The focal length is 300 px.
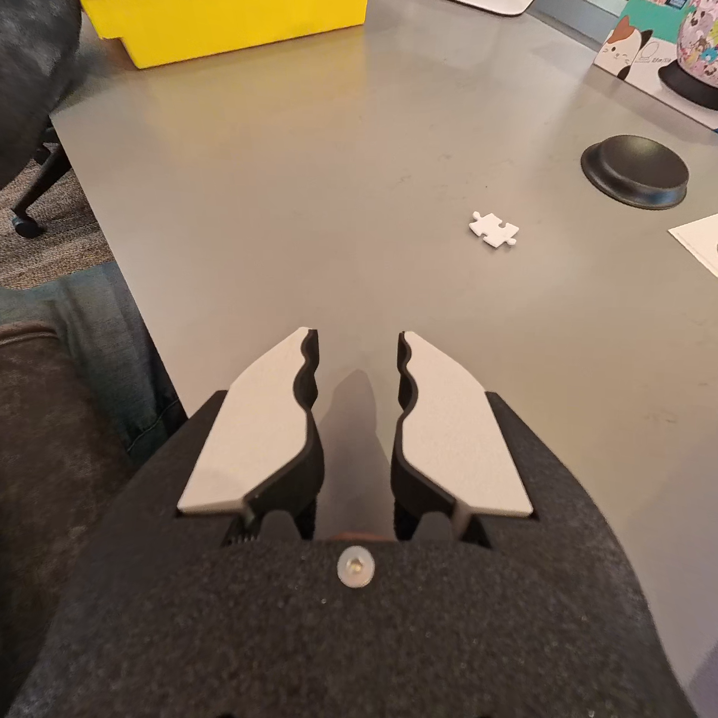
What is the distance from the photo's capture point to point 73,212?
1106mm

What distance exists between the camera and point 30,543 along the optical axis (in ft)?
0.56

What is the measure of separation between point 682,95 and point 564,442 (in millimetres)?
416

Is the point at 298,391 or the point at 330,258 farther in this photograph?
the point at 330,258

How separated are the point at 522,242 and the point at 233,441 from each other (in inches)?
9.74

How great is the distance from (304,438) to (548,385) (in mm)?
166

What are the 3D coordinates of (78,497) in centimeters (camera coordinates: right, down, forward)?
(-17.7, 8.7, 19.0)

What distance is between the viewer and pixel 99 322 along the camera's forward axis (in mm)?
288

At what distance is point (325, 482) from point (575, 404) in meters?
0.15

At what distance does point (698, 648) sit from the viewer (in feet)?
0.43

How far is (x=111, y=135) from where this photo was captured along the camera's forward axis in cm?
25.4

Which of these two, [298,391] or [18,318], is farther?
[18,318]

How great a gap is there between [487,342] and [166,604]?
0.19 m

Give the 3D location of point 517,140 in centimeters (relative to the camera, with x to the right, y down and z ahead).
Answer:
(15.0, -20.7, 28.5)

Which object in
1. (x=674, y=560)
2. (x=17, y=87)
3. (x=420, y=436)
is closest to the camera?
(x=420, y=436)

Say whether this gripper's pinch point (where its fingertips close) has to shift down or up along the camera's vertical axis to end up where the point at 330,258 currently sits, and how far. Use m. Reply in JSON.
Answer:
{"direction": "up", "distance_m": 0.061}

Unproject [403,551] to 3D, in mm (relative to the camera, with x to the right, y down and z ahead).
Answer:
(8, 33, 51)

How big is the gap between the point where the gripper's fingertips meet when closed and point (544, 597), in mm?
111

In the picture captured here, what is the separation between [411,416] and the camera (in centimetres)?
8.3

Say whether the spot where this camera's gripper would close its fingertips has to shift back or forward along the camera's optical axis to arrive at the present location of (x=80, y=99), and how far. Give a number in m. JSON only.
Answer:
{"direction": "forward", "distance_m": 0.130}

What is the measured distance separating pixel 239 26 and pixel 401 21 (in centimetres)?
20.4

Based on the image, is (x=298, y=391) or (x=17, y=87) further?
(x=17, y=87)

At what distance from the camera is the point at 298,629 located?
43mm

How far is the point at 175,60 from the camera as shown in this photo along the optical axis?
0.30 m

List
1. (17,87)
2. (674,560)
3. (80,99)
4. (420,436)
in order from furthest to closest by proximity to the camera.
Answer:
(80,99) > (17,87) > (674,560) > (420,436)

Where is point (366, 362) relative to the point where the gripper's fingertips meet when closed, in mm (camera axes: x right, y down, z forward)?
(5, 13, 39)

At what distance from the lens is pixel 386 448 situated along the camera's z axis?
0.16 metres
